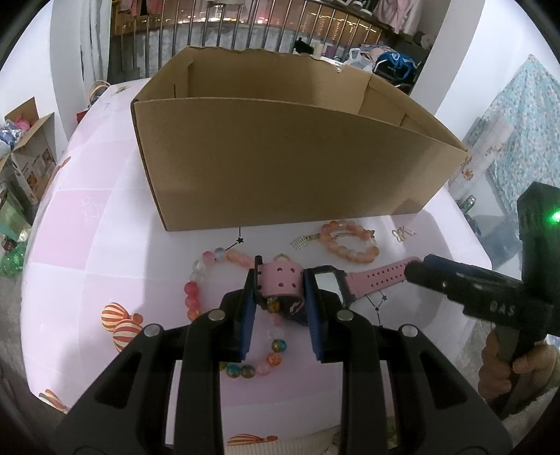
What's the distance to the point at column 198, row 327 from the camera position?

7.0 cm

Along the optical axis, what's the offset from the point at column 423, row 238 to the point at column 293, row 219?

-3.5 cm

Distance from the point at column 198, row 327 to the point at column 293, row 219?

13.5 cm

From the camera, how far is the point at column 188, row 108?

8.6 cm

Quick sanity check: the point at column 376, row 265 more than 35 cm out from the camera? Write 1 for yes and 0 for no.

0

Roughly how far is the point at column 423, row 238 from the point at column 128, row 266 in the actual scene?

31.2 cm

